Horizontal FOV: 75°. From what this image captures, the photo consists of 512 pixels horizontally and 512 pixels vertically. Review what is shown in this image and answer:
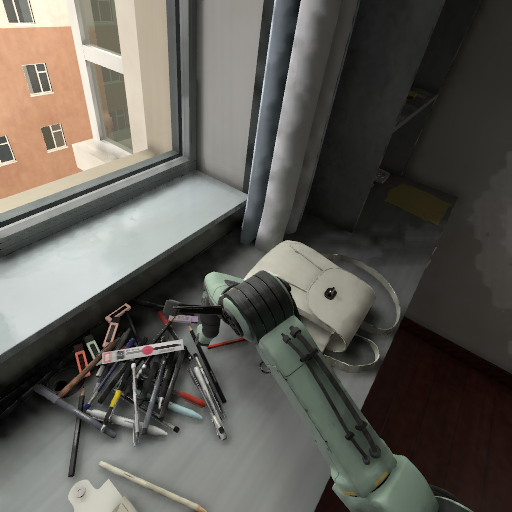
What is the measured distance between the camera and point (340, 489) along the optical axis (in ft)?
1.236

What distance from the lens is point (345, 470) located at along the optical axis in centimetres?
35.7

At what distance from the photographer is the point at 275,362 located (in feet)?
1.221

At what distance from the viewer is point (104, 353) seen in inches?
23.09

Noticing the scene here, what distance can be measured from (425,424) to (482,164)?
1041 mm

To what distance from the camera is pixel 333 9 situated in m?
0.567

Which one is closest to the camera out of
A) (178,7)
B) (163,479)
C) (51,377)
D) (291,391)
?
(291,391)

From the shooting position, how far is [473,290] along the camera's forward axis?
1.426 metres

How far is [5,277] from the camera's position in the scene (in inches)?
22.63

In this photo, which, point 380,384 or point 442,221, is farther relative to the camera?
point 380,384

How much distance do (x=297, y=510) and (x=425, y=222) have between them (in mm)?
943

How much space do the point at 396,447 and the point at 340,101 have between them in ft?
4.122

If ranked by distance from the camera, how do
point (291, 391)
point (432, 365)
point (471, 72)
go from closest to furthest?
point (291, 391) < point (471, 72) < point (432, 365)

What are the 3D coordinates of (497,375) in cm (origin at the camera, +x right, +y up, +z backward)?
(112.3, -55.6, -154.3)

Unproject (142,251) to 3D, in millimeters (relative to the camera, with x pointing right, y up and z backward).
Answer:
(-228, 9, -667)

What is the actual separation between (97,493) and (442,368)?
1.589 m

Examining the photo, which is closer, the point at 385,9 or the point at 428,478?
the point at 385,9

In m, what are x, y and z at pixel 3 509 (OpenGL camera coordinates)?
(-0.330, -0.331, -0.433)

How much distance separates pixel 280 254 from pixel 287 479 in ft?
1.413

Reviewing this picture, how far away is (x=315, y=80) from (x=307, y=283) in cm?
40.2

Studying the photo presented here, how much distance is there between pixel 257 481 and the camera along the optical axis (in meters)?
0.493

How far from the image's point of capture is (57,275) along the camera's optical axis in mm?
593

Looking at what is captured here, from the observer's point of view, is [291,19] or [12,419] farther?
[291,19]
